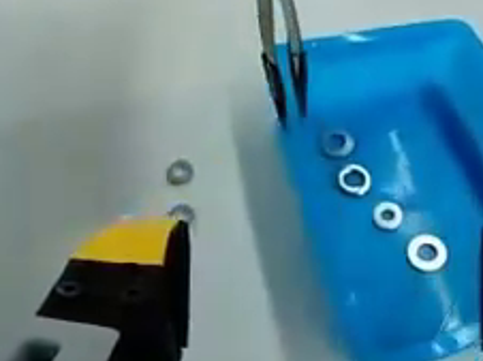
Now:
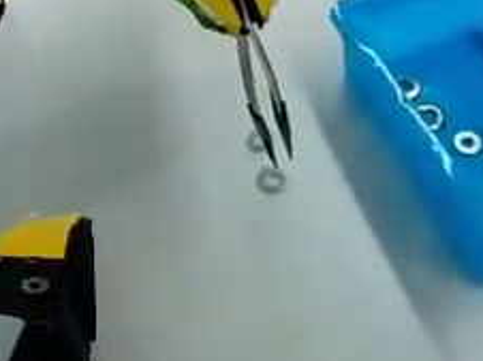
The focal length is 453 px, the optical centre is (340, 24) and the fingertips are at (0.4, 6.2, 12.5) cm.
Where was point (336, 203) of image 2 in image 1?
[237, 257]
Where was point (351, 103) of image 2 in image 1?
[273, 151]
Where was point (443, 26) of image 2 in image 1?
[396, 79]
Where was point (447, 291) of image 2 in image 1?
out of view
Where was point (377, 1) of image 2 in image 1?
[331, 47]
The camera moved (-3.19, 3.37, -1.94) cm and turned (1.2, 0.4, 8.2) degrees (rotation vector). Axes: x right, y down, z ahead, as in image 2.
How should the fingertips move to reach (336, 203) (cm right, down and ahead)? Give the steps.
In image 1: (237, 257)
Lens distortion: too large to triangulate
Estimated depth ≈ 20.9 cm
Right of the camera ≈ -0.2 cm
Down from the camera ≈ 8.8 cm
From the fingertips = (right, down, depth) - fingertips = (-0.2, 8.8, 20.9) - (0.4, 6.2, 12.5) = (-0.6, 2.6, 8.4) cm
Would the fingertips close on that exact spot? no
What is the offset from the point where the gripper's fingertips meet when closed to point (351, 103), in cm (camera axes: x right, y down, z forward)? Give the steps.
In image 1: (273, 151)
Lens distortion: small
Corrected for the turn = (273, 151) rotated by (-1.2, -0.4, -8.2) degrees = (289, 170)
Disparity in y = 170 - 103 = 67 px
Pixels from centre = 170 - 24 = 146 px
Depth = (focal length × move down - pixels from centre × move ahead) / disparity = (453 × 3.37 - 146 × (-1.94)) / 67 = (1526.61 - (-283.24)) / 67 = 1809.85 / 67 = 27.0 cm
Right of the camera = (x - centre x) × depth / focal length = (351 - 340) × 27.0 / 453 = 0.7 cm
Down from the camera = (y - centre y) × depth / focal length = (103 - 24) × 27.0 / 453 = 4.7 cm
From the fingertips = (right, down, depth) - fingertips = (0.7, 4.7, 27.0) - (0.4, 6.2, 12.5) = (0.3, -1.5, 14.5) cm
Would the fingertips close on that exact spot? no
